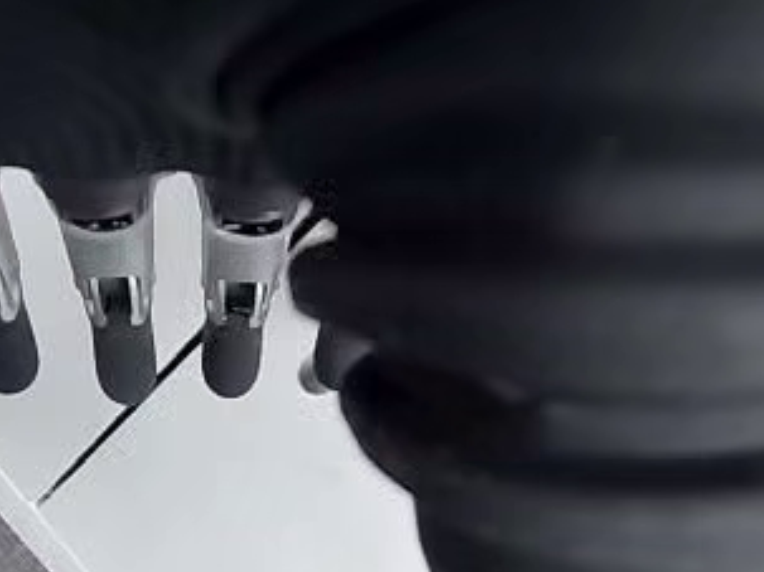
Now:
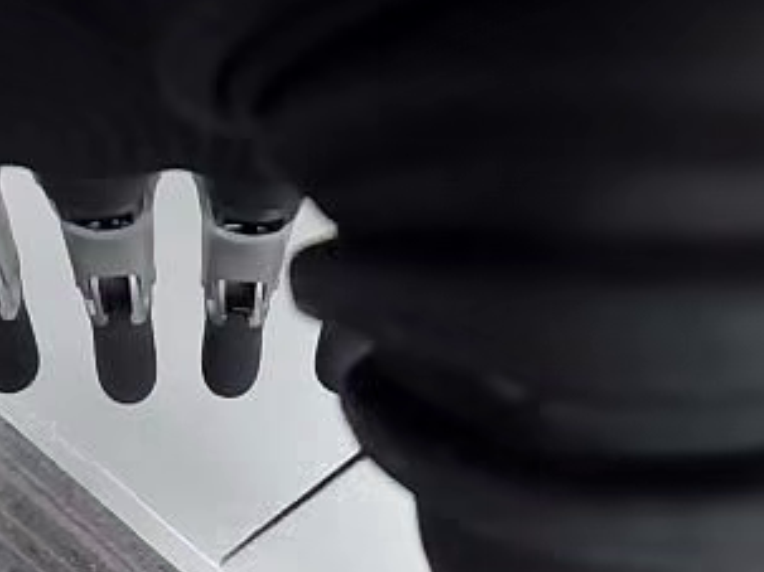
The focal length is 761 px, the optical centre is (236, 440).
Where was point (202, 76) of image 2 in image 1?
on the gripper
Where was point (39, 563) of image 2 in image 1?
out of view
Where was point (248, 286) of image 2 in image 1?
on the gripper
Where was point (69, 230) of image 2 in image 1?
on the gripper
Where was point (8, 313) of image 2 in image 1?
on the gripper
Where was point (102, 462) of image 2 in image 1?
out of view
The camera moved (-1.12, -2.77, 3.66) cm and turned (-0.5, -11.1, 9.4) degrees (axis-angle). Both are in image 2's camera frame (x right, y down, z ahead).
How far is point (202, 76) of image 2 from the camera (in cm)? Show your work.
Match in image 1: it moves with the camera, so can't triangulate
Depth by eye: about 6.7 cm
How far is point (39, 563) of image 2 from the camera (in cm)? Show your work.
Match in image 1: out of view, so can't triangulate
Depth by eye: about 56.5 cm
